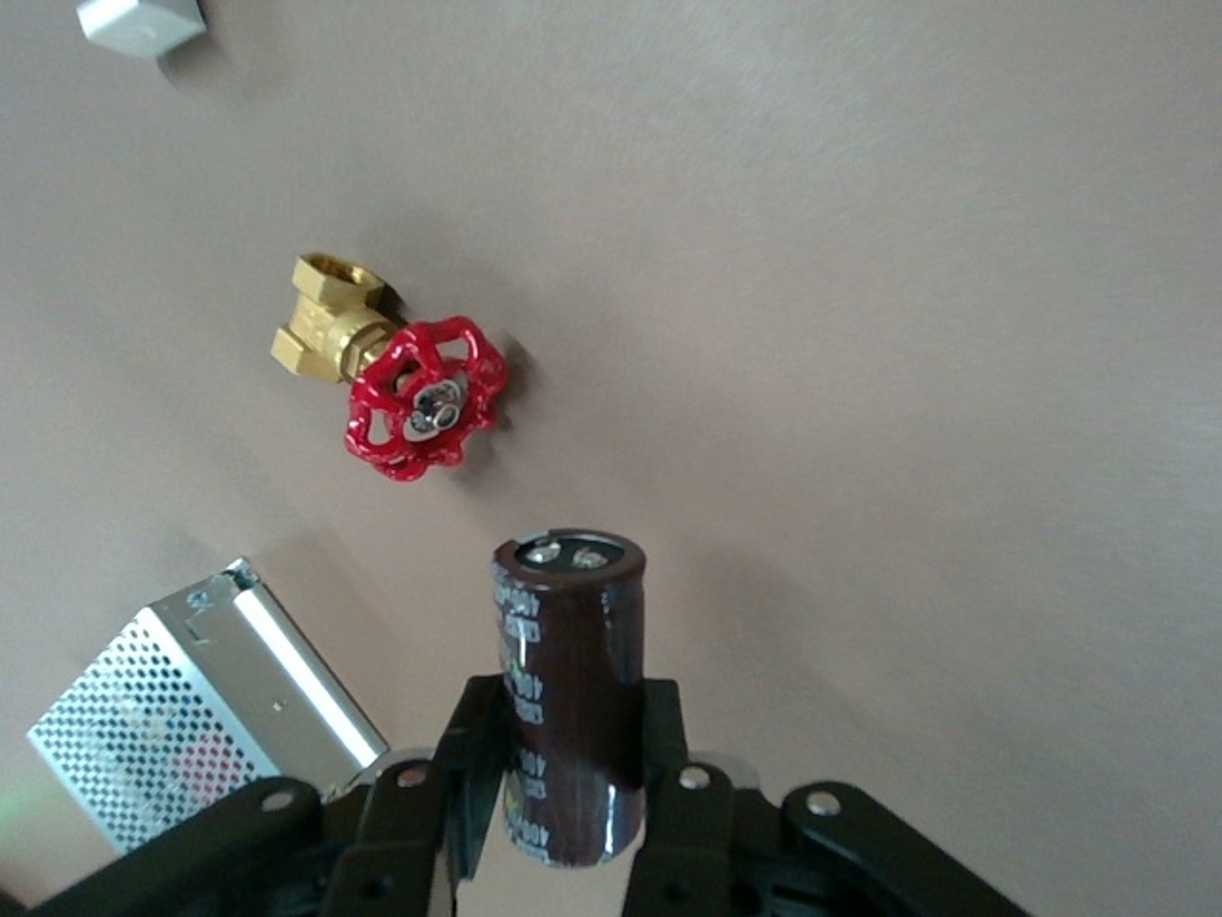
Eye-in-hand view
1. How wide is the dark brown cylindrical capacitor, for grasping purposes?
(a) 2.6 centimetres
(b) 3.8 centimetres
(a)
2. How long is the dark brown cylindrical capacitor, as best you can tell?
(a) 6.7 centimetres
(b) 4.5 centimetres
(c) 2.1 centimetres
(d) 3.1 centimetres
(a)
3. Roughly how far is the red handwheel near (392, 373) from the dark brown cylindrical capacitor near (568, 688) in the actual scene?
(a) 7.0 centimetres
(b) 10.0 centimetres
(b)
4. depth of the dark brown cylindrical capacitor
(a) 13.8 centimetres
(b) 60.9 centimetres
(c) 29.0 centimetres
(a)
